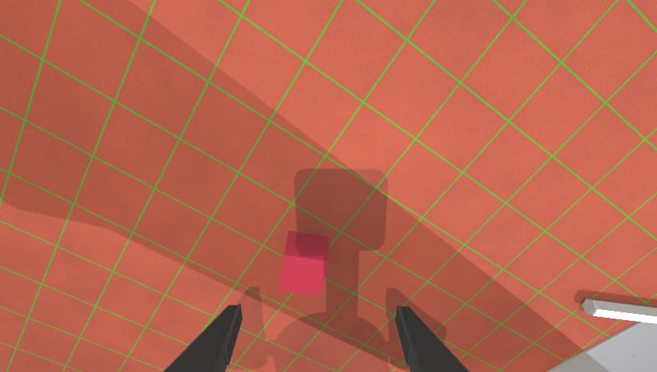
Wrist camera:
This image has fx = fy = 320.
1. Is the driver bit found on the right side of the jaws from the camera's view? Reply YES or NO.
YES.
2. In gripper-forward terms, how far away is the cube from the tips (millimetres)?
9
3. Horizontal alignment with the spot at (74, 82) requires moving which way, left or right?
left
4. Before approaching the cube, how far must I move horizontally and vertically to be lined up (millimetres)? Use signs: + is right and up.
-6, 16
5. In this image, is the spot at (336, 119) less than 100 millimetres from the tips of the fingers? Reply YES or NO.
YES.
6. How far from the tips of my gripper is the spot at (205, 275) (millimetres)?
60
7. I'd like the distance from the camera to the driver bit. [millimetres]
152
